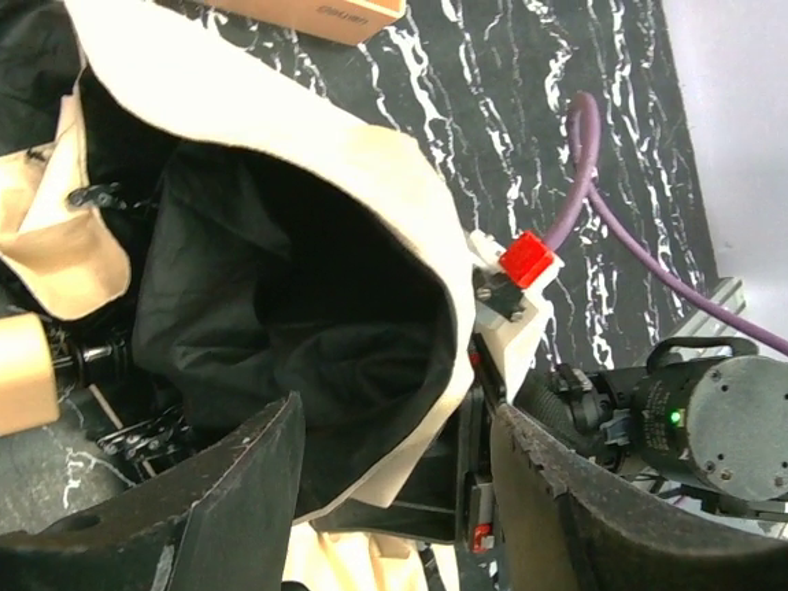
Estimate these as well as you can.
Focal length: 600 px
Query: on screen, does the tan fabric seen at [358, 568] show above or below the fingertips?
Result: The tan fabric seen at [358, 568] appears below the fingertips in the photo.
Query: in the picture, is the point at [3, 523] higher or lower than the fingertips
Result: In the picture, the point at [3, 523] appears lower than the fingertips.
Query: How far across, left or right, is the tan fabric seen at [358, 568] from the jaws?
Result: About 2.1 centimeters to the left.
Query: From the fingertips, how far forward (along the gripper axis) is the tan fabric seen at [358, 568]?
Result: Estimated 2.4 centimeters.
